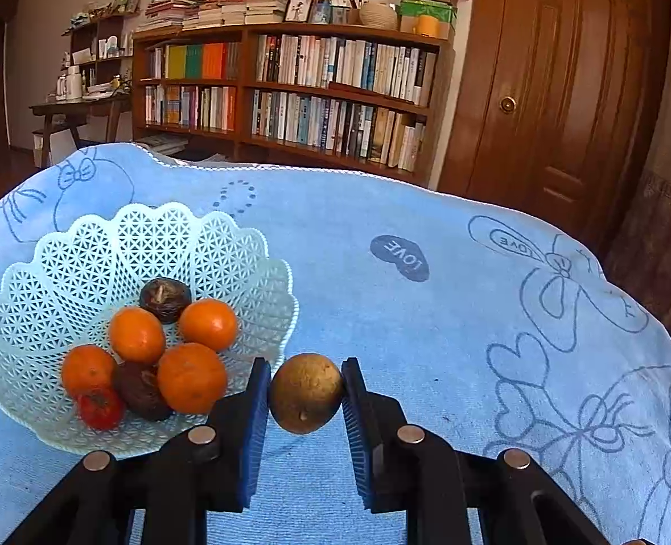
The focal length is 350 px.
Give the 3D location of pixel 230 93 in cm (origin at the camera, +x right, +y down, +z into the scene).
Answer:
(-46.7, -83.6, 142.3)

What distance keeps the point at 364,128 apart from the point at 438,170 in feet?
1.200

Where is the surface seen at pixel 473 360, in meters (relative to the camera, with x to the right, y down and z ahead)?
(0.114, 0.071, 0.264)

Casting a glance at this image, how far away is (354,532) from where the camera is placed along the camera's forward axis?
0.147 m

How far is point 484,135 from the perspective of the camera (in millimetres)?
1248

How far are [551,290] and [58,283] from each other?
1.665 ft

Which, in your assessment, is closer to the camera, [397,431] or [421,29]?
[397,431]

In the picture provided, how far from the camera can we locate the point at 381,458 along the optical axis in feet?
0.233

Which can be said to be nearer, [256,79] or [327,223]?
[327,223]

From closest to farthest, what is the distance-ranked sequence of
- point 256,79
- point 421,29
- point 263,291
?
point 263,291 < point 421,29 < point 256,79

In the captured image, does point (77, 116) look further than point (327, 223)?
Yes

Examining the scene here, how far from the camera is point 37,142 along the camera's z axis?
2.135 m

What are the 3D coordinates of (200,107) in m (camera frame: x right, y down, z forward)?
(-0.661, -0.837, 1.529)

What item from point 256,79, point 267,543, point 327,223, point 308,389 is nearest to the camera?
point 308,389

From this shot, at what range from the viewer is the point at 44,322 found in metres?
0.190

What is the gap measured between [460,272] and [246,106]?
1379mm

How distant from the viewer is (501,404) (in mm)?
233

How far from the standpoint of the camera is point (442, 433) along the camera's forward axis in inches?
8.21

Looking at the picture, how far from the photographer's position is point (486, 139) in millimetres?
1253

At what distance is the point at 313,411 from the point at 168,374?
0.095 metres

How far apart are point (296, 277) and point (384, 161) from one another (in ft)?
3.604

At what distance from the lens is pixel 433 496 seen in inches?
2.19

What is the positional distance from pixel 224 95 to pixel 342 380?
1666 millimetres
